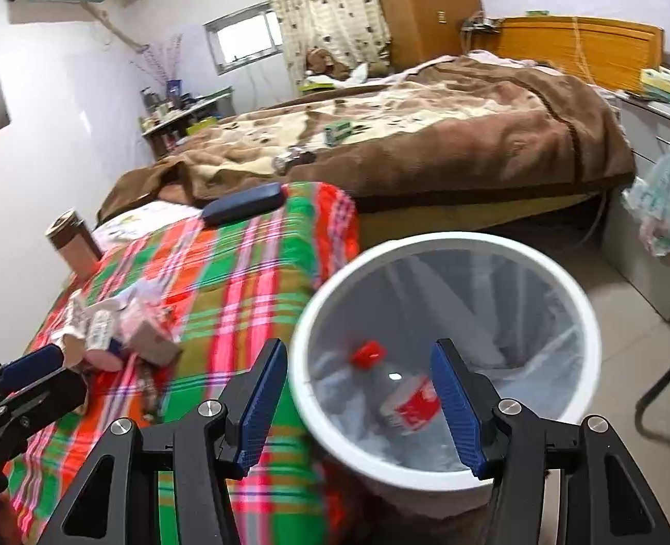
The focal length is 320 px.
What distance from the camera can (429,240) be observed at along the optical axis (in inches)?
11.78

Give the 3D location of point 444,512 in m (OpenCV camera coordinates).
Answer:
(0.083, 0.190, 0.186)

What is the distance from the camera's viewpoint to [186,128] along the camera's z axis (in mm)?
2236

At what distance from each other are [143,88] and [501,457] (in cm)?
303.5

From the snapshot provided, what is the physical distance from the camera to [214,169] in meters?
0.904

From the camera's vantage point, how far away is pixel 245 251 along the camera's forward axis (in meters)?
0.380

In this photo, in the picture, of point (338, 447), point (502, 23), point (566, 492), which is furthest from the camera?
point (502, 23)

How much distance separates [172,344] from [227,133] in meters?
1.288

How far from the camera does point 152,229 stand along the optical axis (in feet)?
2.439

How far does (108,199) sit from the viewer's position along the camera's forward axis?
91.3 cm

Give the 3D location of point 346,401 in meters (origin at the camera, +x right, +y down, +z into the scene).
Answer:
(0.009, 0.107, 0.248)

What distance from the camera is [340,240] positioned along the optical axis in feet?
1.667

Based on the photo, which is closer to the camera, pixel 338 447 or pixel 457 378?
pixel 457 378

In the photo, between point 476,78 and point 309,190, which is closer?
point 309,190

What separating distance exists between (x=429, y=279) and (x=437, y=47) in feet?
6.588

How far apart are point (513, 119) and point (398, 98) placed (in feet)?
2.189

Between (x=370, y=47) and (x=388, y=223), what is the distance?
227.6cm

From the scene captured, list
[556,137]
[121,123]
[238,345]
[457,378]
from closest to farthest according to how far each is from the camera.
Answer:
[457,378], [238,345], [556,137], [121,123]

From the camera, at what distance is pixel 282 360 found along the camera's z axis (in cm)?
11.4

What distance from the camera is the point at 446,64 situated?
4.800 feet

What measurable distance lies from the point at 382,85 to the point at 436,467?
5.954ft

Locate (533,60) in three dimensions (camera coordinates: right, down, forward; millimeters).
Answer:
(940, -1025, 1044)
